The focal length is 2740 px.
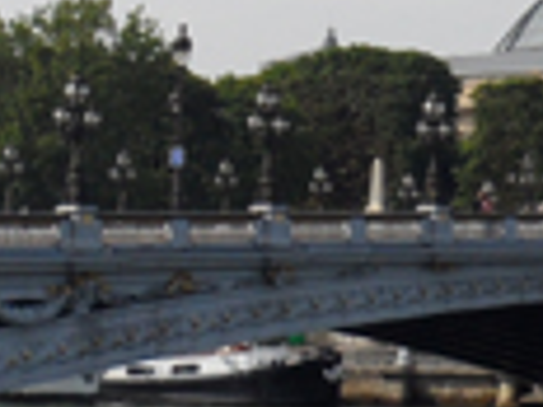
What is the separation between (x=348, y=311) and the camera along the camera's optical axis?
36234 mm

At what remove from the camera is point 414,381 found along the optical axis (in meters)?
71.8

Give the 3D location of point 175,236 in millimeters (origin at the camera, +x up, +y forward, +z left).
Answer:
(-398, 33369, 1167)

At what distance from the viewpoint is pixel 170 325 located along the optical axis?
109 ft

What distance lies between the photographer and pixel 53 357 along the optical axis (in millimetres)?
31060

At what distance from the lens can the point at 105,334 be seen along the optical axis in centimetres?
3189

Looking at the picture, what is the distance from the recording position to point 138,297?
32729 millimetres

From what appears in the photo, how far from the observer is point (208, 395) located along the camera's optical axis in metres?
71.2

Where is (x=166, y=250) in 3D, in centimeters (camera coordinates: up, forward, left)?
(-56, 3290, 126)

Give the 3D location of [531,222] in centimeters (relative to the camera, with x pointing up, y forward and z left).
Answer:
(-29, 4271, -405)

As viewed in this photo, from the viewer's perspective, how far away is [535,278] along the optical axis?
41.4m

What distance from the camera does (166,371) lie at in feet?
236
